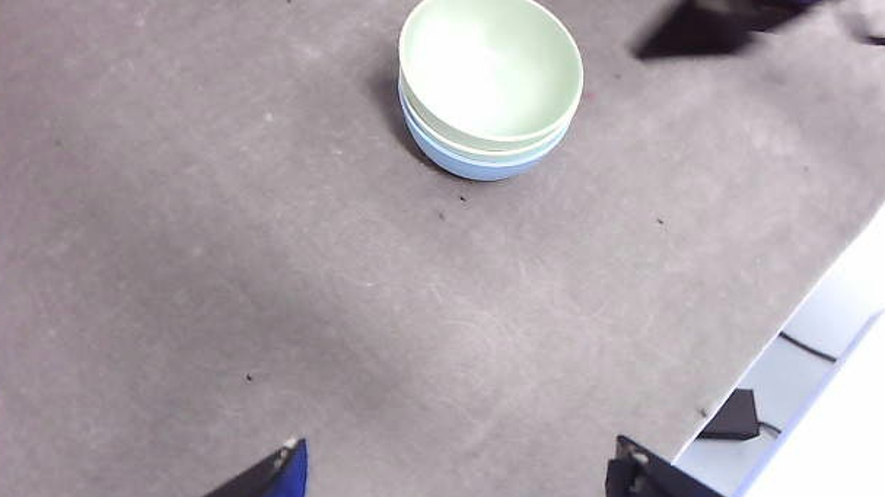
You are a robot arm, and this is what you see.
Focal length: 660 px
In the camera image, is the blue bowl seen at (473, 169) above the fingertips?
Yes.
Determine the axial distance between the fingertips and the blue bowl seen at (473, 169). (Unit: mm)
411 mm in the pointing direction.
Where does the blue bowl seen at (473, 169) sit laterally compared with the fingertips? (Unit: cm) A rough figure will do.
About 1 cm right, I think.
